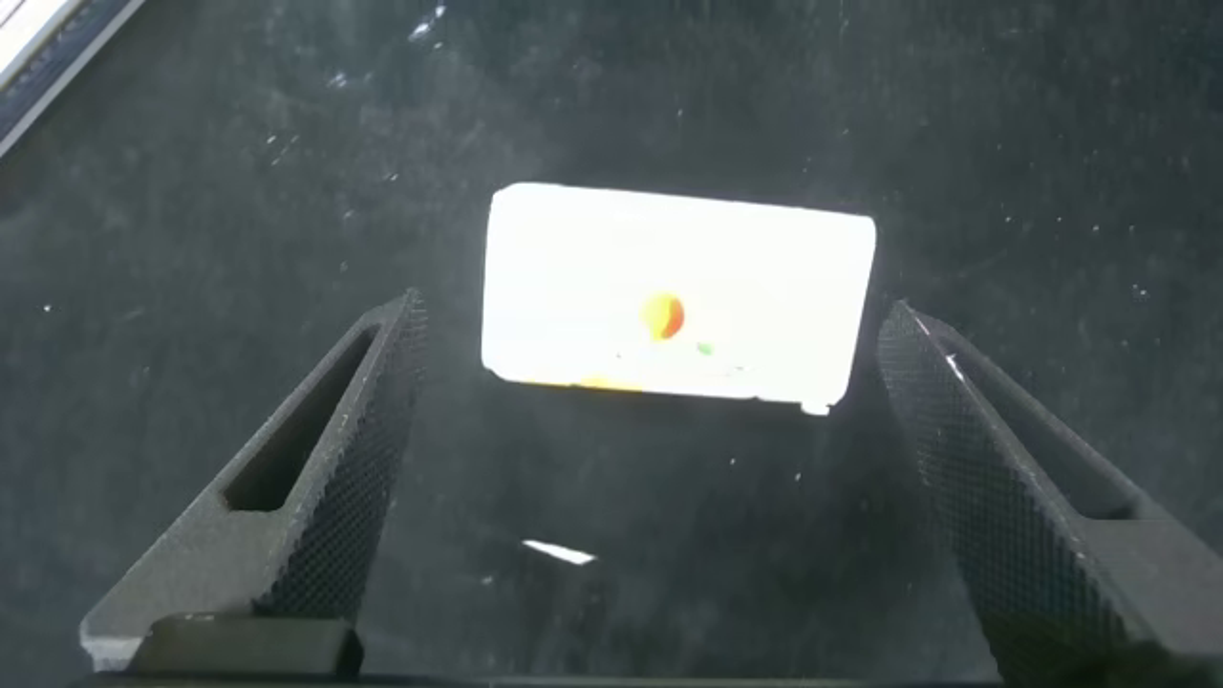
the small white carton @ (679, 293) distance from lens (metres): 0.127
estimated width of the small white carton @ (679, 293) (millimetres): 41
